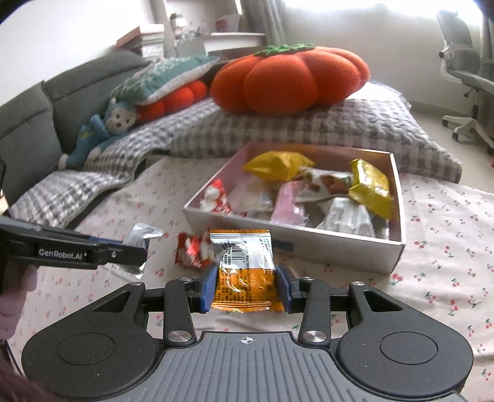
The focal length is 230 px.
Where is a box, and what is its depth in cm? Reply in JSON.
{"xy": [343, 250], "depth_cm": 20.8}
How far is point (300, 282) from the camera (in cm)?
9.9
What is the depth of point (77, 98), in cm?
71.0
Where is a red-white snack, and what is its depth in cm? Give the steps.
Position in the image: (215, 201)
Edges: (199, 204), (226, 195)
Span in pixels = √((226 − 199)² + (204 − 195)²) = 28 px
True span ≈ 3.5 cm
Distance = focal length × true span / span in pixels = 230 × 3.5 / 28 = 28.8 cm
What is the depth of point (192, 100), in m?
0.761
